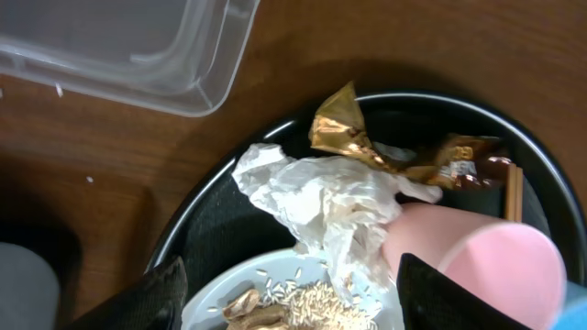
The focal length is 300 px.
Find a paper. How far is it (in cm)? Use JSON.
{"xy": [328, 196], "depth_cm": 17.0}
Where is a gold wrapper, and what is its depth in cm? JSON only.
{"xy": [459, 165], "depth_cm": 20.6}
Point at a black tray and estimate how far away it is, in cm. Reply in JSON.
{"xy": [218, 232], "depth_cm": 20.4}
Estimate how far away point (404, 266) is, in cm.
9.0
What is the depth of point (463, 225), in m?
0.151
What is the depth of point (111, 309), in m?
0.062
